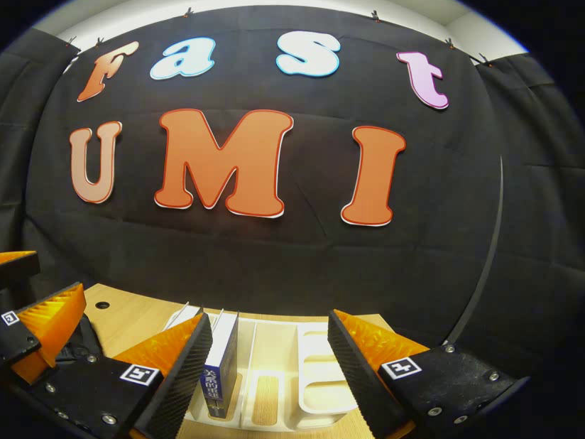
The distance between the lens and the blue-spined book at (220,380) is 214 millimetres.
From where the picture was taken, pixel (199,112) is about 491 millimetres away.
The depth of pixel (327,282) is 634 millimetres.
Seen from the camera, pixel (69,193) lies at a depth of 536 millimetres.
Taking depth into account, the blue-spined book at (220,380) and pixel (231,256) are 416 millimetres apart.
